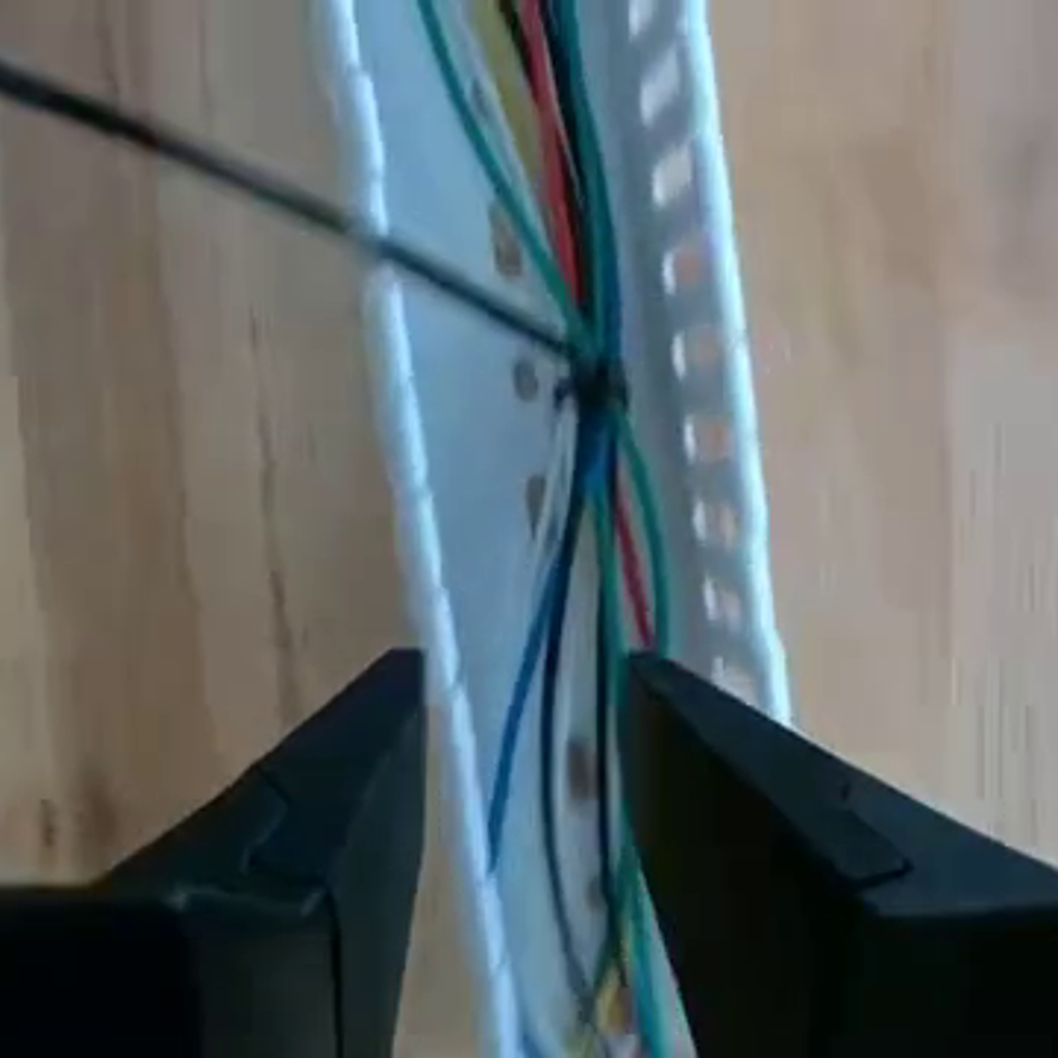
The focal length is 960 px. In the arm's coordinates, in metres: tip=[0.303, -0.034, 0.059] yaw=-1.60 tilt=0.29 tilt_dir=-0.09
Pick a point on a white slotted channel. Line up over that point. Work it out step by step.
White slotted channel: pixel (721, 504)
Spot straight below the gripper: (491, 607)
Gap right in the picture ≈ 0.042 m
Gap up in the picture ≈ 0.019 m
Picture right, in the arm's axes = (cos(yaw), sin(yaw)) = (cos(-1.60), sin(-1.60)) = (-0.029, -1.000)
Picture up, in the arm's axes = (-sin(yaw), cos(yaw)) = (1.000, -0.029)
Move = gap right * picture right + gap up * picture up = 0.042 * (-0.029, -1.000) + 0.019 * (1.000, -0.029) = (0.018, -0.043) m
New position = tip + move = (0.303, -0.034) + (0.018, -0.043) = (0.321, -0.077) m
Distance to move = sqrt(0.018^2 + (-0.043)^2) = 0.047 m
Lined up before the move (within 0.02 m)? 0.047 >= 0.02, so no
